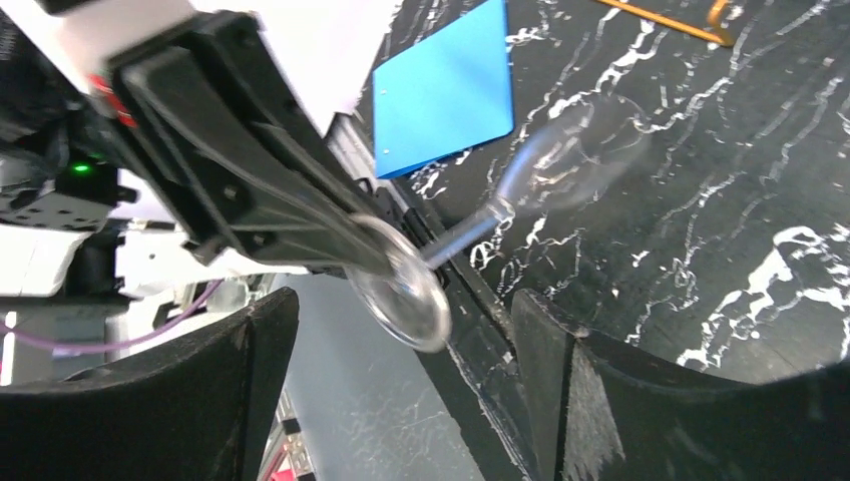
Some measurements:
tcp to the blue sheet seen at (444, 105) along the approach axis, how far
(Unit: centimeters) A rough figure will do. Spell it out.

thirty-eight centimetres

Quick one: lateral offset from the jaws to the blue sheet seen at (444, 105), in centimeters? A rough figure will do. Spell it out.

right: four centimetres

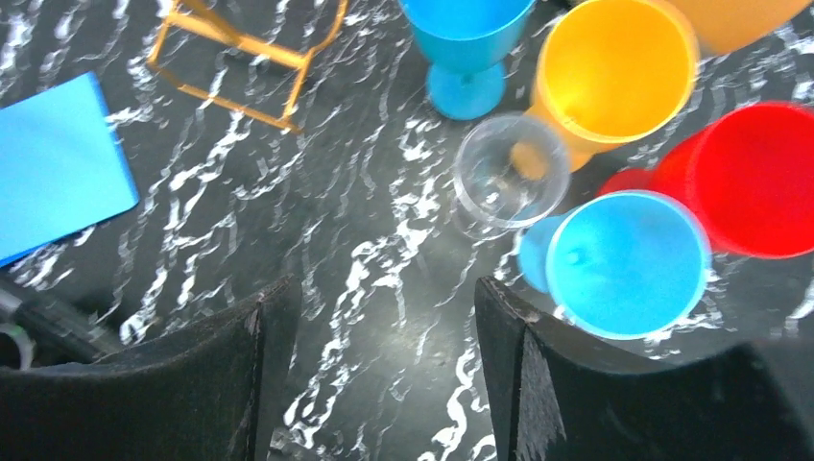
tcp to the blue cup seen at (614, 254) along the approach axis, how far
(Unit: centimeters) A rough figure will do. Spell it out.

ten centimetres

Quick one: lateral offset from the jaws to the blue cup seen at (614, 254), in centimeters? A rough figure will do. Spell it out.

right: sixteen centimetres

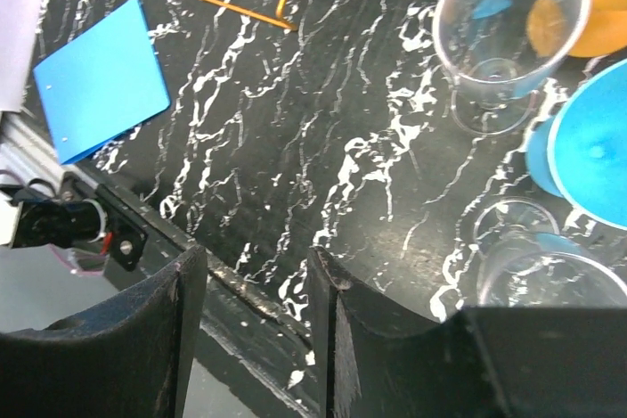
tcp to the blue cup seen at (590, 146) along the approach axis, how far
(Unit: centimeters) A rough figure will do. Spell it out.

twelve centimetres

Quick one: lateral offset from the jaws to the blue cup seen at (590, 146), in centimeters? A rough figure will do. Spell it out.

right: twenty-three centimetres

